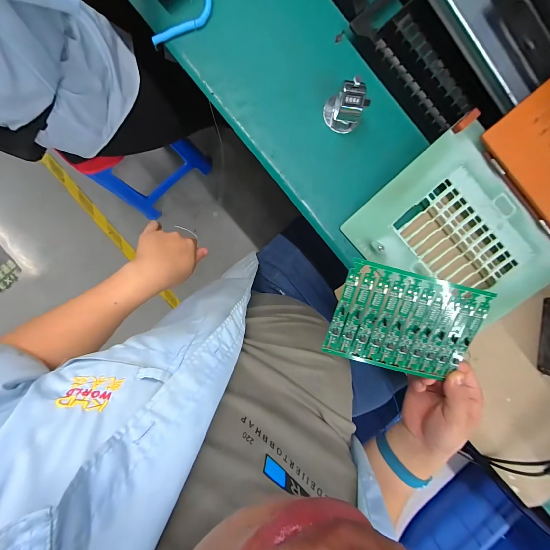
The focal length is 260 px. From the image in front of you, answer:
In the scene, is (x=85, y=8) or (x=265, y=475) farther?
(x=85, y=8)

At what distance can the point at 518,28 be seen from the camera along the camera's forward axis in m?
0.311

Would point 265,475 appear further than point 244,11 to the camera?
No

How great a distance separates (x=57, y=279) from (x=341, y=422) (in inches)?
56.59

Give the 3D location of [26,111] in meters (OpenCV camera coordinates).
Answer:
(-0.426, -0.280, 0.445)

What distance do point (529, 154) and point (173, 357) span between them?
477mm

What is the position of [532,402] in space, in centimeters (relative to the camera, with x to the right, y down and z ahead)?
(40.4, 20.0, 40.7)

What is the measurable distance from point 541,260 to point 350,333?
30.1cm

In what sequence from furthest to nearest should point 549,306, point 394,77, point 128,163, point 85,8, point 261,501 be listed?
point 128,163 > point 85,8 > point 549,306 > point 394,77 > point 261,501

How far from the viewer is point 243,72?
14.53 inches

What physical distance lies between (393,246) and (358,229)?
57 millimetres

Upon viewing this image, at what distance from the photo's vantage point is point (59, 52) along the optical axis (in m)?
0.419

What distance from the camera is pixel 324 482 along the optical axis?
0.841ft

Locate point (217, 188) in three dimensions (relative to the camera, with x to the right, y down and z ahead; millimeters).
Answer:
(-225, -341, 1023)

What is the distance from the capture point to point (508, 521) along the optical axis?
2.713 feet

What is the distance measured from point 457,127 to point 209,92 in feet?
1.112

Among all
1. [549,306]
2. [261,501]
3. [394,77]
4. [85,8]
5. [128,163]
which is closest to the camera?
[261,501]

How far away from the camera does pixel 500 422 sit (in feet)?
1.379

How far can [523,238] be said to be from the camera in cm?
35.9

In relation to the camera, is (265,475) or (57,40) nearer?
(265,475)

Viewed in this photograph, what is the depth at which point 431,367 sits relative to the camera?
31.2 cm

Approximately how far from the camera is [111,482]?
0.150 m

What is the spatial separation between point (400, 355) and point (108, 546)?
29.8 cm
